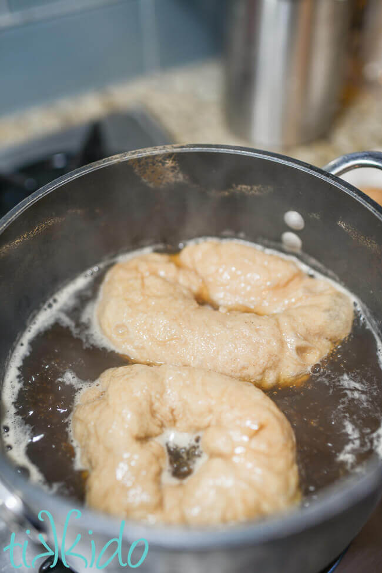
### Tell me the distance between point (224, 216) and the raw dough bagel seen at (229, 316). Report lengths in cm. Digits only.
6.8

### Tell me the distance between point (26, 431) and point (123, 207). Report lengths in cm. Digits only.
12.4

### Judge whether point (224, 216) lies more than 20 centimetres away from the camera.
Yes.

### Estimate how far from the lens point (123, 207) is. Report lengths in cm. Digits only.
38.8

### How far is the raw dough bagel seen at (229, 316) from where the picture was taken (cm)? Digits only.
35.9

